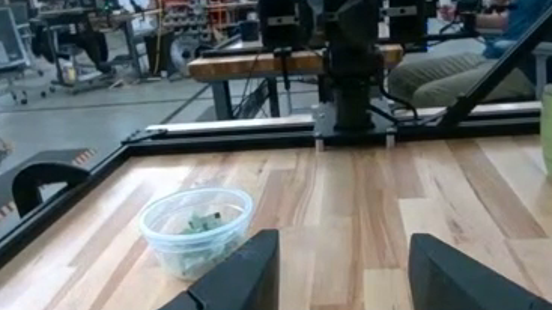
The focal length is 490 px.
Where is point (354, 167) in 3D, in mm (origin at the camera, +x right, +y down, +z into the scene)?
(106, 18, 651)

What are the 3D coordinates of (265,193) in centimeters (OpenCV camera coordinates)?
(-1.2, 4.8, 60.1)

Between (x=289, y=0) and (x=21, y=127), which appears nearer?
(x=289, y=0)

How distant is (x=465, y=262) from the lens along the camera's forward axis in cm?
8.7

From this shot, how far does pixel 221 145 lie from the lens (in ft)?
2.573

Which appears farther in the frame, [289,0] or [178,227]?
[289,0]

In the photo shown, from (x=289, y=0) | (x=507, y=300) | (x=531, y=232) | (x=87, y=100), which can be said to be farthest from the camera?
(x=87, y=100)

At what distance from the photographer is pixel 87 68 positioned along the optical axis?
517.7 centimetres

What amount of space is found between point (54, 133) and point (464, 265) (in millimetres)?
4100

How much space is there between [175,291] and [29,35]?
5.143 meters

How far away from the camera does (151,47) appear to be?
4.822 meters

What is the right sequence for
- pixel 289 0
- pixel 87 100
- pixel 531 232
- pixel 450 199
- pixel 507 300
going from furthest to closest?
pixel 87 100
pixel 289 0
pixel 450 199
pixel 531 232
pixel 507 300

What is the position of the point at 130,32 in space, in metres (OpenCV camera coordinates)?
(-1.400, -1.180, 4.845)

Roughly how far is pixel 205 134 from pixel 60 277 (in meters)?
0.400

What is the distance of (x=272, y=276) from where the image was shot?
3.53 inches

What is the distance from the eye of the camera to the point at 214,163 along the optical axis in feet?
2.409

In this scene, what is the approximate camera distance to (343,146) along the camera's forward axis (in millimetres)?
736

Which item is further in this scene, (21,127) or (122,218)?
(21,127)

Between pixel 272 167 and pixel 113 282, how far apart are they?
0.966 ft

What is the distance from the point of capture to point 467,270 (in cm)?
8.3

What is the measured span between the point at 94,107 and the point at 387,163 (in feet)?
14.005

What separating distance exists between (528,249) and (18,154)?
359.6cm

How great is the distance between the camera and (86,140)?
3.530 m
